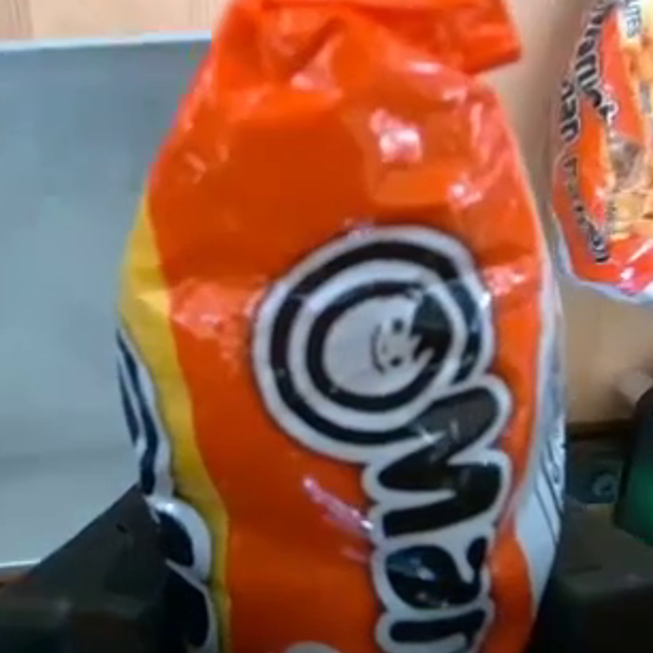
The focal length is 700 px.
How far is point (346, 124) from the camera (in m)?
0.06
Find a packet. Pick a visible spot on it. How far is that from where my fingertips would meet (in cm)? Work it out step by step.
Where the fingertips would meet: at (312, 460), depth ≈ 10.9 cm
Packet: at (342, 374), depth ≈ 5.8 cm
Forward = object depth - fingertip depth = 5.8 - 10.9 = -5.1 cm
Right of the fingertips ≈ -0.2 cm
Down from the fingertips ≈ -1.6 cm
Total distance = √(forward² + right² + down²) = √((-5.1)² + (-0.2)² + (-1.6)²) = 5.3 cm
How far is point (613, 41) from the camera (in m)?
0.19
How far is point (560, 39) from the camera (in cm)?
20.8
